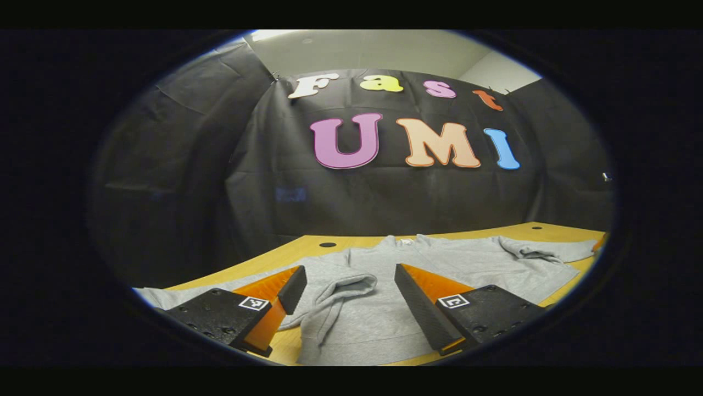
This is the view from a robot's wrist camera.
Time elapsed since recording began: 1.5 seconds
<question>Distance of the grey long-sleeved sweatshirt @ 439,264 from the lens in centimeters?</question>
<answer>30.5 cm.</answer>
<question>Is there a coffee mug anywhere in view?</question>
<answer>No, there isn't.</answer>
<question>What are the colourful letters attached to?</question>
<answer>The black cloth backdrop.</answer>
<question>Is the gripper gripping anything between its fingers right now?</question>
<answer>No, it looks open and empty.</answer>
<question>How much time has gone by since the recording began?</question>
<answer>1.5 seconds</answer>
